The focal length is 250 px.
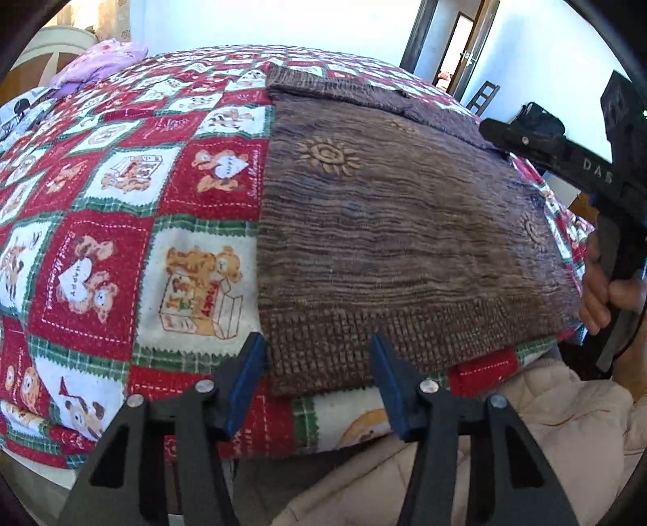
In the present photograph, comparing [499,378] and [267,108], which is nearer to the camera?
[499,378]

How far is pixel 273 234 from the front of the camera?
0.142 m

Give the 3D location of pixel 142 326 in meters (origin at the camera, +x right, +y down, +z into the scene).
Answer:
(-0.089, 0.026, 0.102)

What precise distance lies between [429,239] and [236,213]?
133 mm

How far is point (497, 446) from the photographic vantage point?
0.043m

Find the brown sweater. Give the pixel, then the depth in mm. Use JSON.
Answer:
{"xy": [388, 227], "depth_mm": 162}

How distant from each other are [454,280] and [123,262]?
21.1 cm

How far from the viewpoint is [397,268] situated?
0.487ft

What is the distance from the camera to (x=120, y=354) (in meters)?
0.091

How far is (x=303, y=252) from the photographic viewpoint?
14.1 cm

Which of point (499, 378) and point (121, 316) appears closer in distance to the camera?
point (121, 316)

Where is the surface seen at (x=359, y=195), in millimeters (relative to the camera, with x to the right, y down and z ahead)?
(30, -57, 169)

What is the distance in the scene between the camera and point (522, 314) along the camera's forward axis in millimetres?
153

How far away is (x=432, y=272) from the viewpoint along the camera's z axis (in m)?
0.152

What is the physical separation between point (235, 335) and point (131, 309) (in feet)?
0.196

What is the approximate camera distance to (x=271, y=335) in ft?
0.388

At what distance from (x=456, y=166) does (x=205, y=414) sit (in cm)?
30.4

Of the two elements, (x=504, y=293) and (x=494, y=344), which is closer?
(x=494, y=344)
